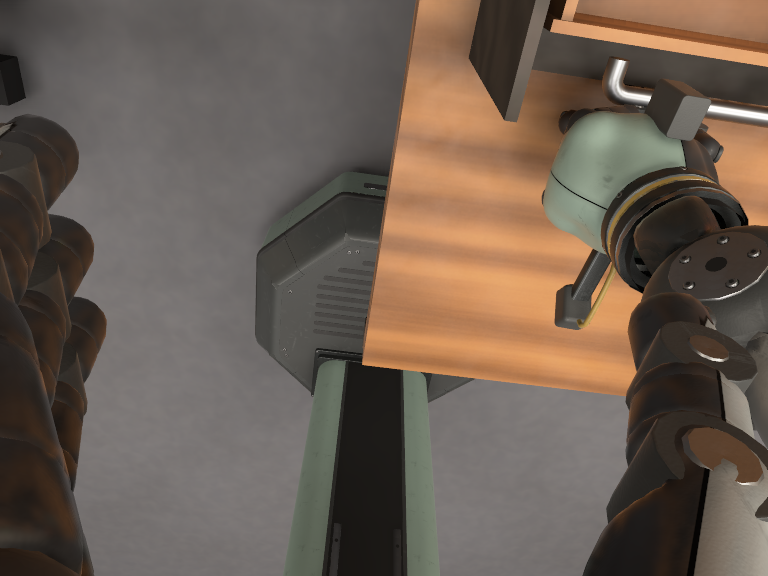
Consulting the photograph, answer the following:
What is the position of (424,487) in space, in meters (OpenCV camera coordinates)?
(0.067, 0.331, 0.913)

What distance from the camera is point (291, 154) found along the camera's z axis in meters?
1.187

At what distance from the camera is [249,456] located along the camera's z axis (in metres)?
1.723

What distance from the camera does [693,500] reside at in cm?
7.9

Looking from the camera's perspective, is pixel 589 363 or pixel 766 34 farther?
pixel 589 363

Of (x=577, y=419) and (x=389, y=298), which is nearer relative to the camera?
(x=389, y=298)

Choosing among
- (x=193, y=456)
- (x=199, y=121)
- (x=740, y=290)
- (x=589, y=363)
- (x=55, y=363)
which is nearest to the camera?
(x=55, y=363)

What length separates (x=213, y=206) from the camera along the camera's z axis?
1.258 metres

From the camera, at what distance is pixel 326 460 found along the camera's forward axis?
92.7 cm

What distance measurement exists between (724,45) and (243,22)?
95.3cm

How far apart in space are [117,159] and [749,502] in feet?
4.347

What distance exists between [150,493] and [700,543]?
80.62 inches

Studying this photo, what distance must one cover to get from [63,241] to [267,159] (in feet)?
3.682

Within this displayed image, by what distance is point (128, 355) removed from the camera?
1505 millimetres

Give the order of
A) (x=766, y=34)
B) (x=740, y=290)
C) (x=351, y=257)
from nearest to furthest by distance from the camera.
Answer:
(x=740, y=290)
(x=766, y=34)
(x=351, y=257)

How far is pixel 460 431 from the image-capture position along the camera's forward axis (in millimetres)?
1646

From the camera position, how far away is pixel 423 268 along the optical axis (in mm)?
476

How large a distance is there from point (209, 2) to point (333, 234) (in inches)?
19.41

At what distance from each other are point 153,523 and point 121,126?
141.5 centimetres

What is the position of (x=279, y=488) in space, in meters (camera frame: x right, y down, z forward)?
(-0.343, 0.659, 1.806)

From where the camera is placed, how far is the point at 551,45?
372 mm

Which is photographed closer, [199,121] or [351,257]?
[351,257]

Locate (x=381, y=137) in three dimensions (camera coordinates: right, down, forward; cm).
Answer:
(-0.5, -31.9, 116.4)
